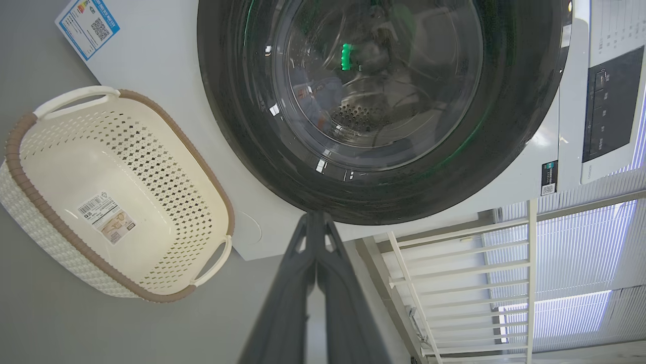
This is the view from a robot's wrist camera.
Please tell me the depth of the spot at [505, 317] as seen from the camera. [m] approx. 1.413 m
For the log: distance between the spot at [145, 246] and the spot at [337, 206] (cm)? approx. 34.1 cm
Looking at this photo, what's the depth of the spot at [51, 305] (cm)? approx. 29.4 cm
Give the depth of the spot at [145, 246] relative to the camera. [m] approx. 0.424 m
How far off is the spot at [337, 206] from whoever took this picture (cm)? approx. 42.2 cm
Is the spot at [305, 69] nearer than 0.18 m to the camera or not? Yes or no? no
